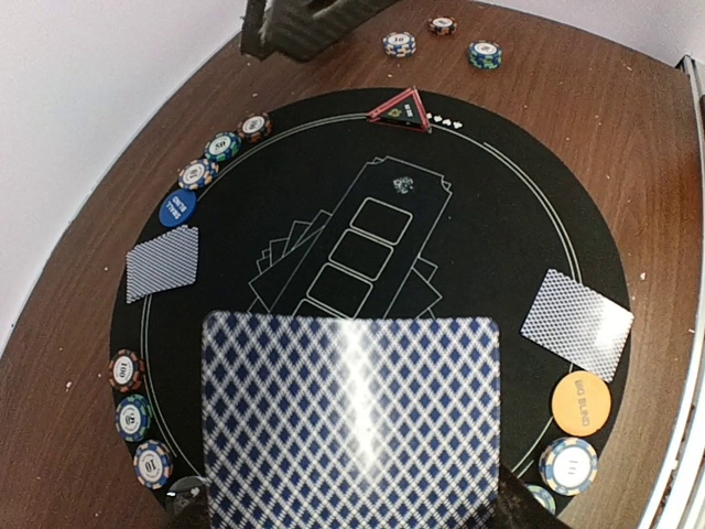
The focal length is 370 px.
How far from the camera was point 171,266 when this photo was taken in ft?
1.09

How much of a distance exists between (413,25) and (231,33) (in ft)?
1.07

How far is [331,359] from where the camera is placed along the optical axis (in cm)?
6.7

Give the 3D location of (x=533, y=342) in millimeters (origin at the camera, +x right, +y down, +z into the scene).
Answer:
(128, 49, 253)

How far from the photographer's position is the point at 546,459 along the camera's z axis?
0.21m

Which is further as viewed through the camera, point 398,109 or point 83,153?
point 83,153

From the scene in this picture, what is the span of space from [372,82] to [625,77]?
1.103ft

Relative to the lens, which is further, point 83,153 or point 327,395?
point 83,153

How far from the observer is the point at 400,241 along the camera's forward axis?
304 millimetres

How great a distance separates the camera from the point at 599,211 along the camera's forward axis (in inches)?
11.34

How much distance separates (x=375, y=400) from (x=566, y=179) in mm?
323

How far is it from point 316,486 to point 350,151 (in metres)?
0.33

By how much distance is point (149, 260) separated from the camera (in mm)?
341

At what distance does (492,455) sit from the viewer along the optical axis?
6.8 centimetres

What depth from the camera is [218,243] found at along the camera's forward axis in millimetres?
334

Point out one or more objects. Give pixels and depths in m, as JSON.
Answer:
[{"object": "red triangle marker", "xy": [400, 109], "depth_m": 0.360}, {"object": "orange button", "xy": [582, 402], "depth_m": 0.226}, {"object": "blue button", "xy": [177, 207], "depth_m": 0.359}]

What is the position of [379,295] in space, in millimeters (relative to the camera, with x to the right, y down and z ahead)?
(14, 16, 289)

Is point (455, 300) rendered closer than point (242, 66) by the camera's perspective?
Yes
